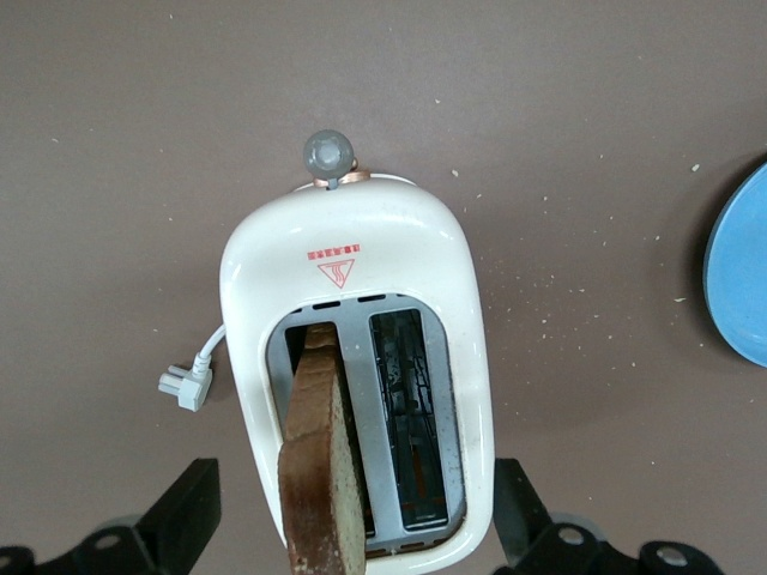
Q1. I need to line up with the blue plate @ x=736, y=254. How far sideways? No need to be exact.
A1. 30cm right

Q2. How far is the bread slice @ x=318, y=472 from the end of the gripper fingers? No need to be exact.
A2. about 2cm

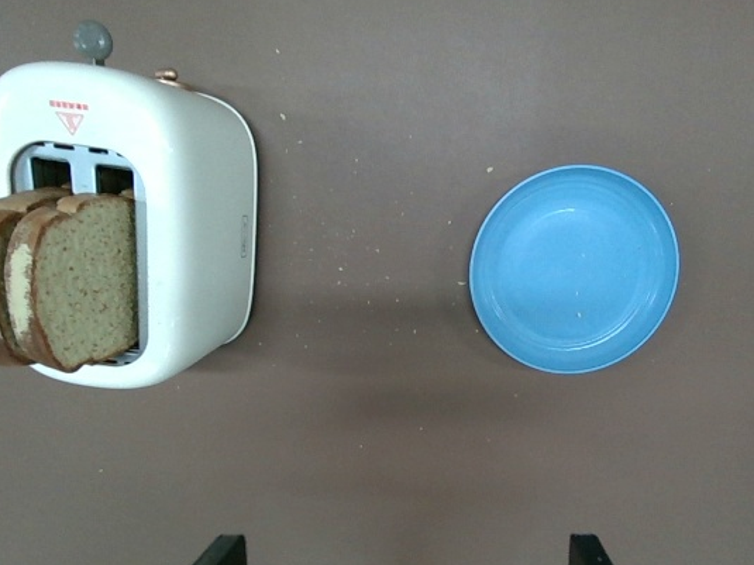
Q3. I need to line up with the bread slice @ x=71, y=255. How far sideways? No need to be exact.
A3. 22cm left

Q4. How far is the toaster @ x=99, y=128 from the end of the gripper fingers? No need to be exact.
A4. about 35cm

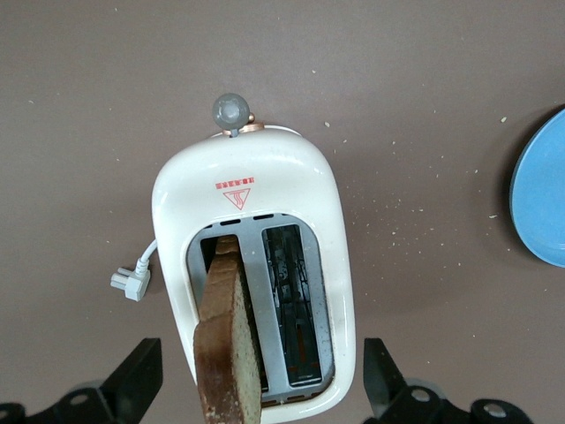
Q5. I need to line up with the bread slice @ x=226, y=358. How far sideways? No need to be exact.
A5. 2cm left

Q6. How far is the blue plate @ x=538, y=180 from the end of the gripper fingers? No need to be exact.
A6. about 39cm

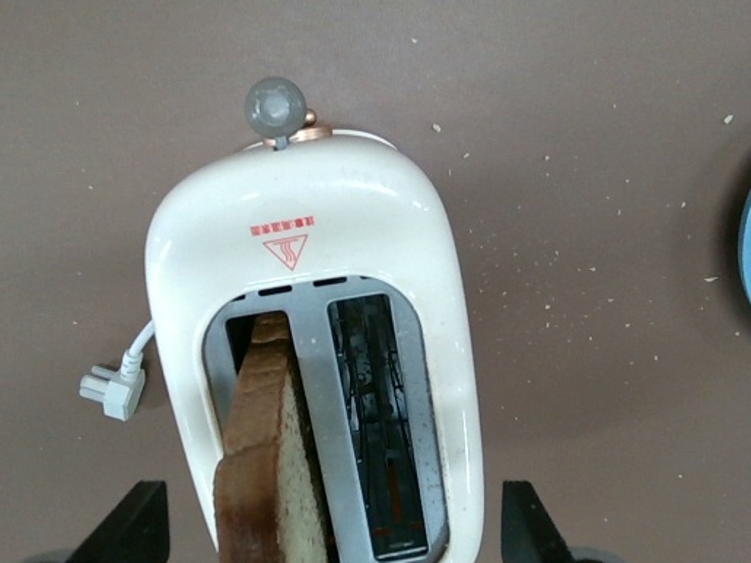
Q7. I need to line up with the bread slice @ x=269, y=492. How far sideways? No need to be exact.
A7. 2cm left

